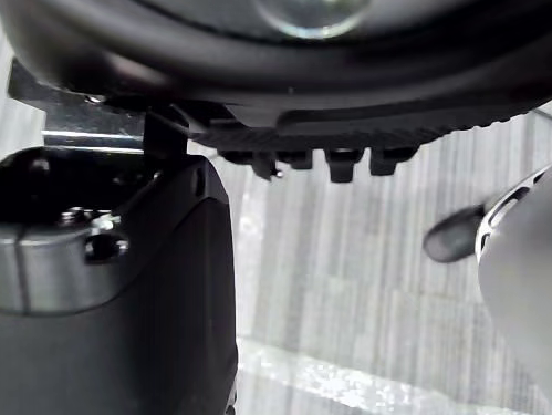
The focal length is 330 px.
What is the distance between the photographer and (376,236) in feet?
1.990

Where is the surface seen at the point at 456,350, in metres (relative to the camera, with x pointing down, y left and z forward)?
(0.236, -0.298, 0.554)

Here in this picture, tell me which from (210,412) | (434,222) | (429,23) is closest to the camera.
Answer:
(429,23)

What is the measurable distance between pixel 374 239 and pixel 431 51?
593 mm

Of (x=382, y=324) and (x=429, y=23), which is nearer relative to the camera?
(x=429, y=23)

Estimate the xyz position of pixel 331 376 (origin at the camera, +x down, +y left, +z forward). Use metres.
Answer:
(0.305, -0.100, 0.614)

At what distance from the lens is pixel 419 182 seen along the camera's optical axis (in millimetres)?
590

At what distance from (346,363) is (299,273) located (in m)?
0.176

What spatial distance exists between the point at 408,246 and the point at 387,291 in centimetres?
8.9

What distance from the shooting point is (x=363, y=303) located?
0.605 metres

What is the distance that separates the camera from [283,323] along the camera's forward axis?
64.9 centimetres

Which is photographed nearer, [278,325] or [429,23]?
[429,23]

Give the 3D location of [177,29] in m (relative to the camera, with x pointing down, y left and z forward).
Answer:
(-0.022, 0.012, 0.041)

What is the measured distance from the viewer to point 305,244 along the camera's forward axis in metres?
0.648

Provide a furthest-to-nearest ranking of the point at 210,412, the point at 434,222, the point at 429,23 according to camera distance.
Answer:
the point at 434,222, the point at 210,412, the point at 429,23

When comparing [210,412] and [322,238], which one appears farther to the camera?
[322,238]

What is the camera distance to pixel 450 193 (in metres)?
0.571

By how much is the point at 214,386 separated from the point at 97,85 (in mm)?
60

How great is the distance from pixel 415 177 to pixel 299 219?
0.754ft

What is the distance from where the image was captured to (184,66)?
0.043m

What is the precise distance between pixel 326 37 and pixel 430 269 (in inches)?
23.90

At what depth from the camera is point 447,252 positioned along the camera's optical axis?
564 mm

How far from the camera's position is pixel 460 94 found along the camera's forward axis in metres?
0.047
